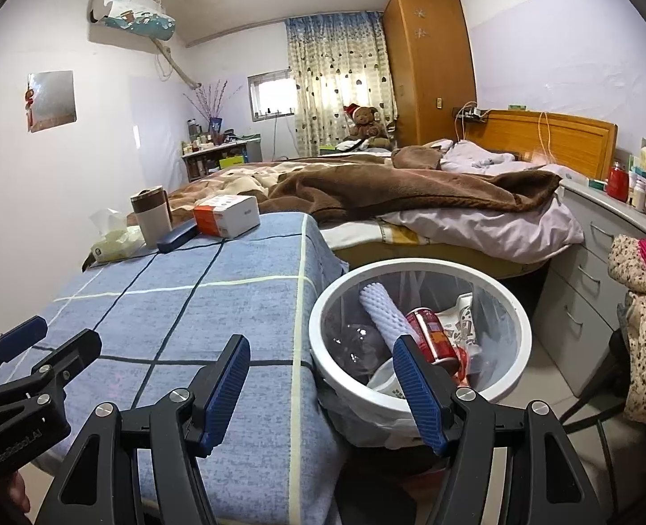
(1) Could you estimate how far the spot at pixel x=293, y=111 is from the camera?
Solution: 255.1cm
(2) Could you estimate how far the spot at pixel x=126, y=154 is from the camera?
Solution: 155.9cm
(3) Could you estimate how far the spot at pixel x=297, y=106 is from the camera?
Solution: 247.2cm
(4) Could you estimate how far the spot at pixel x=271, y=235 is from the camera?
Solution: 52.5cm
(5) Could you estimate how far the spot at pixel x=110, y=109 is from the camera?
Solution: 129.3cm
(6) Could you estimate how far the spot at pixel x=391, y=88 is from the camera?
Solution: 227.5cm
